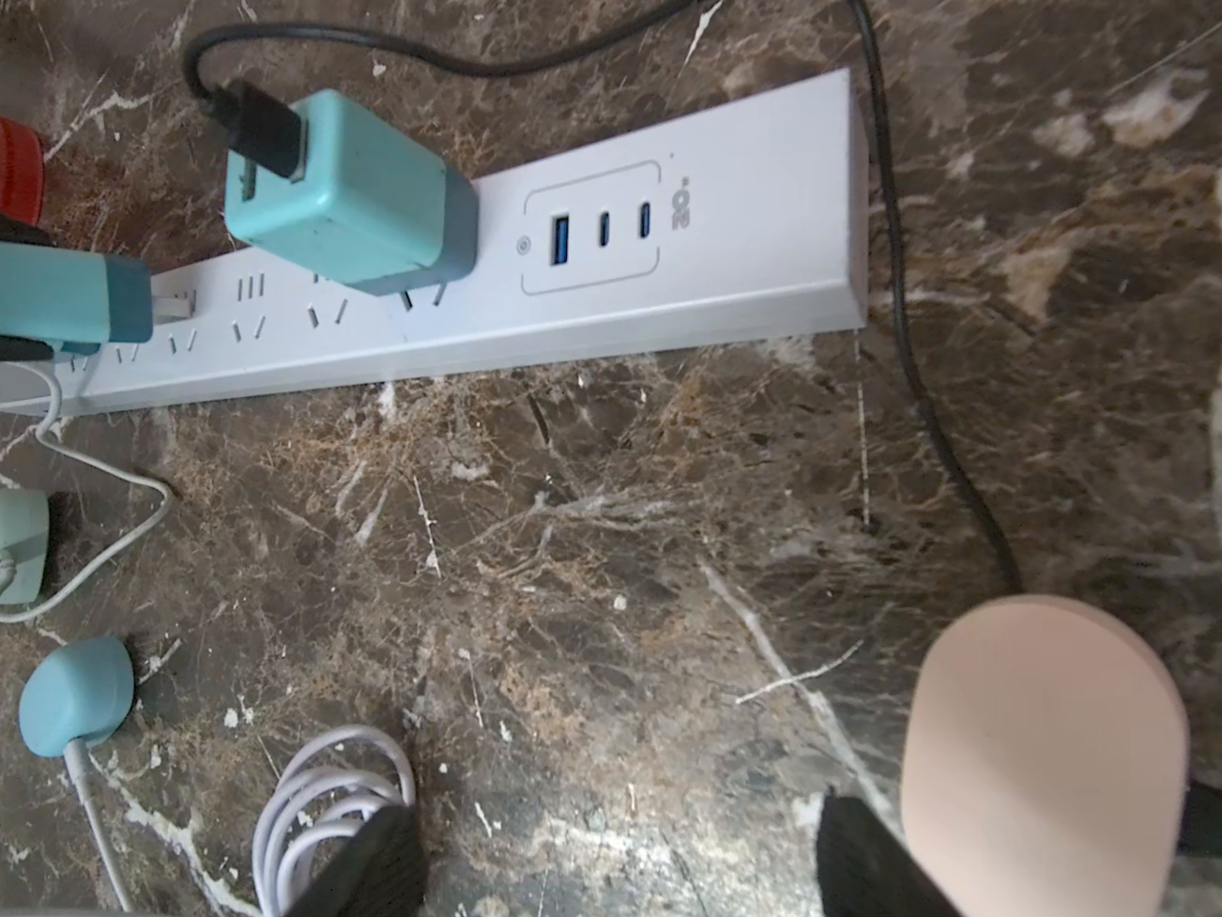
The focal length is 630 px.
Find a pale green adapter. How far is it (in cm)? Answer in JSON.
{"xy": [7, 547], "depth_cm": 32.9}
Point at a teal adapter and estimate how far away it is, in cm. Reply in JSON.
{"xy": [59, 303], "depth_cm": 19.8}
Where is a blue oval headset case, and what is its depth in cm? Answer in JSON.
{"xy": [73, 693], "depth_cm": 28.2}
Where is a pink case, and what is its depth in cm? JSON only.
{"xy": [1045, 787], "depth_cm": 10.8}
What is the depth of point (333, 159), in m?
0.134
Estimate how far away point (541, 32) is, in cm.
20.7
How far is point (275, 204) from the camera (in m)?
0.140
